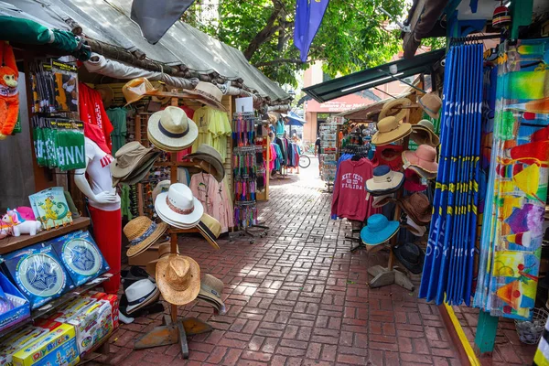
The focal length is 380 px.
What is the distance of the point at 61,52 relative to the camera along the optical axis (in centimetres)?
288

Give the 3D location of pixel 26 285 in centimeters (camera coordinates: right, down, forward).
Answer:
(-158, 65, 241)

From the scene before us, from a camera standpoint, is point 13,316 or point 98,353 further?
point 98,353

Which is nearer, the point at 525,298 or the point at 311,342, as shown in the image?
the point at 525,298

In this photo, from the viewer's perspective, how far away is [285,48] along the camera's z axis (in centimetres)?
1318

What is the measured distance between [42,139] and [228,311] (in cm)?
230

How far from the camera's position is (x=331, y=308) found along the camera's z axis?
3.93 meters

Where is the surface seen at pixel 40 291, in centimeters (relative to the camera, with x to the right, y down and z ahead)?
(-154, 71, 249)

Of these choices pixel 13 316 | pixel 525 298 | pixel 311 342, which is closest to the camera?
pixel 13 316

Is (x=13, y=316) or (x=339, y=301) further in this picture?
(x=339, y=301)

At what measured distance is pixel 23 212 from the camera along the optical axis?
2.69 m

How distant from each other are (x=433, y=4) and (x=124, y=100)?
423cm

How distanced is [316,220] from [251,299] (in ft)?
13.0

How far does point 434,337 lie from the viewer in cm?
336

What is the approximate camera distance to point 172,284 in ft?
9.88

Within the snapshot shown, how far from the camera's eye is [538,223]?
2.58 m

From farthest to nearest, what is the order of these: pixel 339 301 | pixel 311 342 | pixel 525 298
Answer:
pixel 339 301 → pixel 311 342 → pixel 525 298

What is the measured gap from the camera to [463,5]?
3.46 metres

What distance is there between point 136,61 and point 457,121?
11.0ft

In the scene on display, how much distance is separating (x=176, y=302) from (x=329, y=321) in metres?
1.54

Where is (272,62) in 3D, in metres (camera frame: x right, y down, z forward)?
(-0.07, -3.73, 11.71)

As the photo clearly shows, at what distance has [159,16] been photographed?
370cm

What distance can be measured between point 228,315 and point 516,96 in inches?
121
